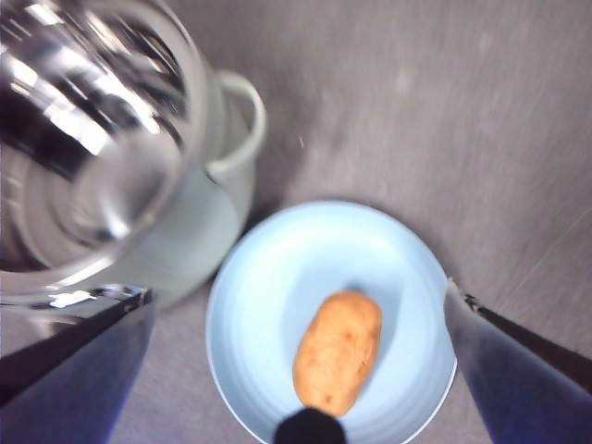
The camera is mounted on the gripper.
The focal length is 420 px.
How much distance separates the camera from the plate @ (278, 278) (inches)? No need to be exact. The plate @ (278, 278) is at a depth of 15in.
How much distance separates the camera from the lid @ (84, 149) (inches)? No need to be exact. The lid @ (84, 149) is at a depth of 16in.
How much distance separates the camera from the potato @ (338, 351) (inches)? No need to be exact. The potato @ (338, 351) is at a depth of 12in.
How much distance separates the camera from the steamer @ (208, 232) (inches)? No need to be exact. The steamer @ (208, 232) is at a depth of 12in.
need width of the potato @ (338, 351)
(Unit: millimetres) A gripper closing on the potato @ (338, 351) needs an opening of about 54mm.
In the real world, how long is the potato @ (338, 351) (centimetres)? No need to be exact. The longest visible dimension of the potato @ (338, 351) is 9cm.
